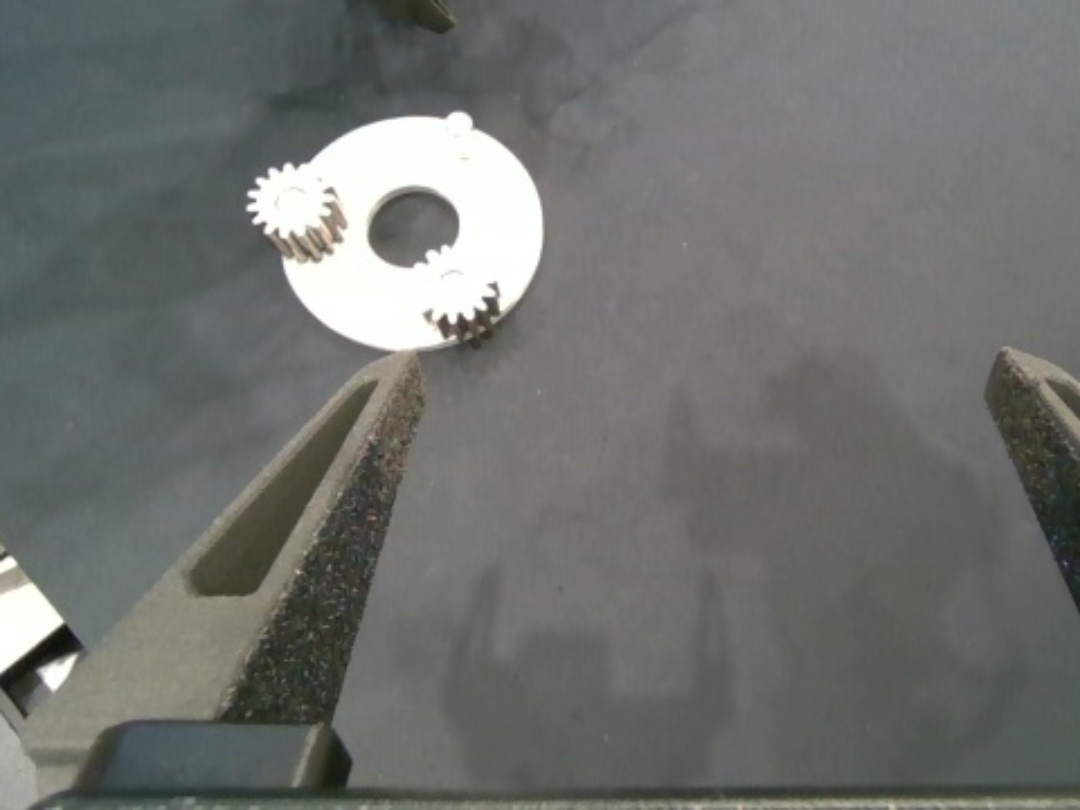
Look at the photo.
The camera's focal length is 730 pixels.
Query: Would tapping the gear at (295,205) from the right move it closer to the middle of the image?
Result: no
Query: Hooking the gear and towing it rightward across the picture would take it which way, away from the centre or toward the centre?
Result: toward the centre
